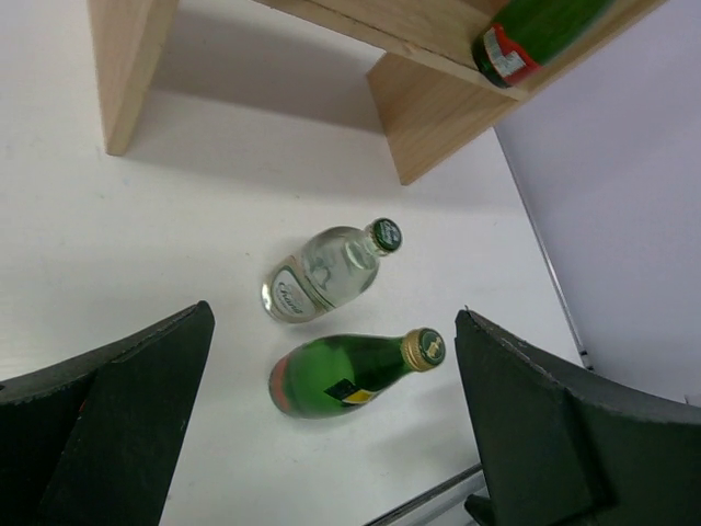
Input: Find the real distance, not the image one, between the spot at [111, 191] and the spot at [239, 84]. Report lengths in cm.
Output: 21.6 cm.
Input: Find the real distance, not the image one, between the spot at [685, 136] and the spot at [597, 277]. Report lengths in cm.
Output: 27.5 cm.
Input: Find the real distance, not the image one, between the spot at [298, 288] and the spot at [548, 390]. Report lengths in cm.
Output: 31.1 cm.
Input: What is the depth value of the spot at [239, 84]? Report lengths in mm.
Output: 512 mm.
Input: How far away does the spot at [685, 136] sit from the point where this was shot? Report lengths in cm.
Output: 70.1 cm.
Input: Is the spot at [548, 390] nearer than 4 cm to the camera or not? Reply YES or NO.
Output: NO.
